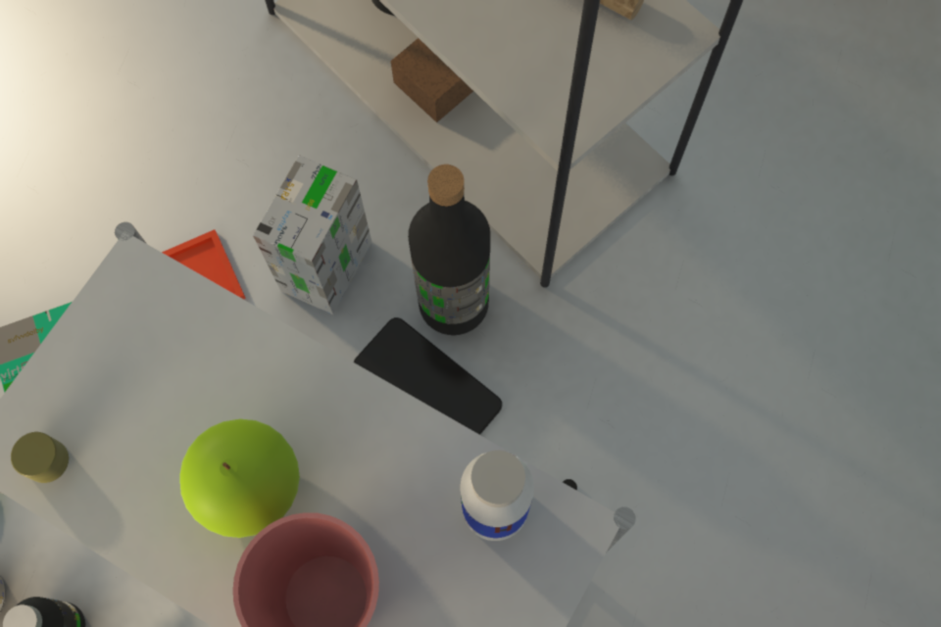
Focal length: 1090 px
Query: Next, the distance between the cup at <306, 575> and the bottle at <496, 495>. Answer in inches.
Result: 6.5
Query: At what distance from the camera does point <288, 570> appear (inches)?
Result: 26.9
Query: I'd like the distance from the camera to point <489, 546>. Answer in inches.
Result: 27.7
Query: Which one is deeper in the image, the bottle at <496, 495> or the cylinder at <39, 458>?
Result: cylinder
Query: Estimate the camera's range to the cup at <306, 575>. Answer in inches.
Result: 27.3
